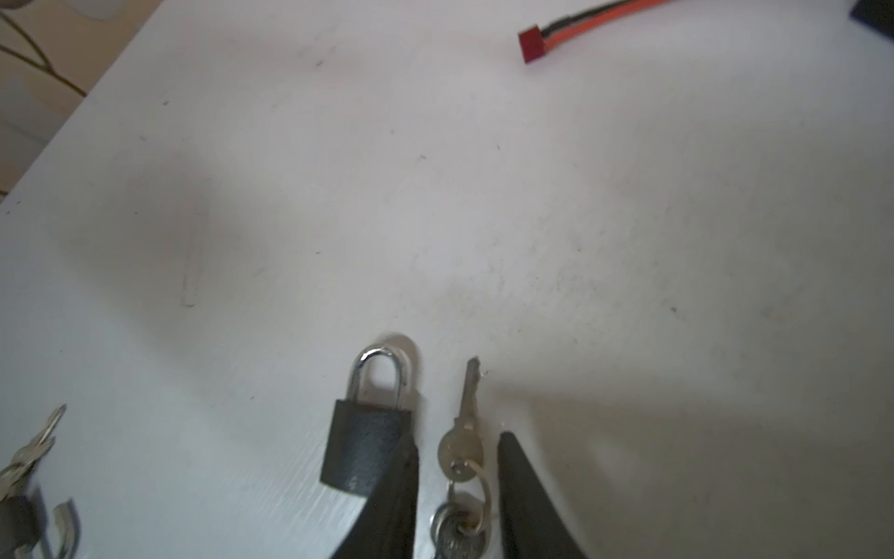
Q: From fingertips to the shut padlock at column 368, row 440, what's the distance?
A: 45 mm.
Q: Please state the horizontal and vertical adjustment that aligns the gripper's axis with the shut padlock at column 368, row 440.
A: Left by 34 mm, down by 22 mm.
